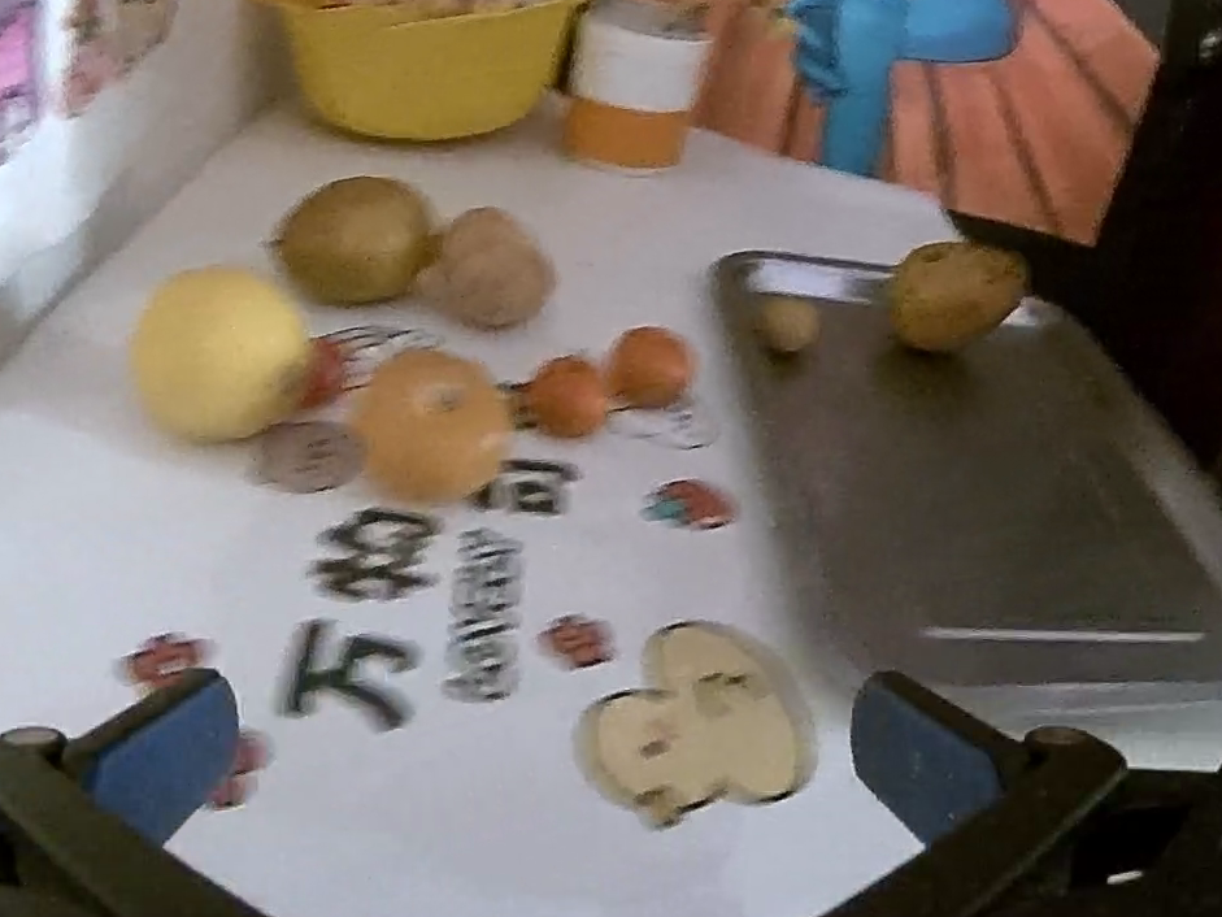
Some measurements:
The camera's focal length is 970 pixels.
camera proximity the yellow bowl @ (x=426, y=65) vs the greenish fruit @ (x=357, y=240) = greenish fruit
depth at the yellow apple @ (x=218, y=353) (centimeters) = 28.3
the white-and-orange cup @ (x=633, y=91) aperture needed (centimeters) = 8.4
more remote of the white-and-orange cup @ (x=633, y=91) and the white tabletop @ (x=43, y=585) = white-and-orange cup
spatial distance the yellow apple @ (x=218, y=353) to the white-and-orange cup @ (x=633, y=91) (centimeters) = 37.3
